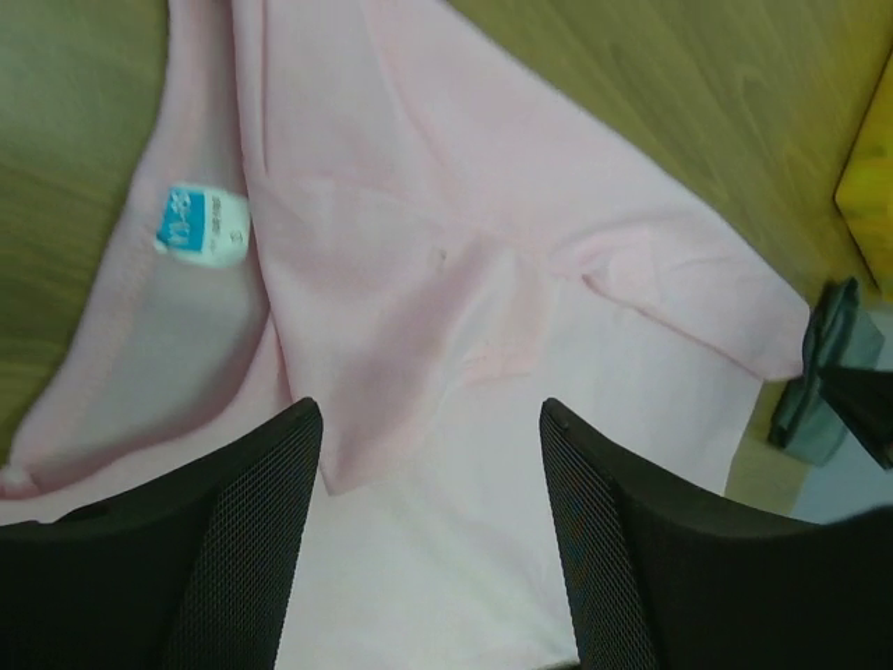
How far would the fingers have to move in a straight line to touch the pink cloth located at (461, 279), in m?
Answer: 0.128 m
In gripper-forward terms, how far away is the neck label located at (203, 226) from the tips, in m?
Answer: 0.067 m
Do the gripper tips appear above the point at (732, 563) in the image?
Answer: yes
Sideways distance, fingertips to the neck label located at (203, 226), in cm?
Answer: 7.7 cm left
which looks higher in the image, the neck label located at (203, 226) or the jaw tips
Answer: the neck label located at (203, 226)
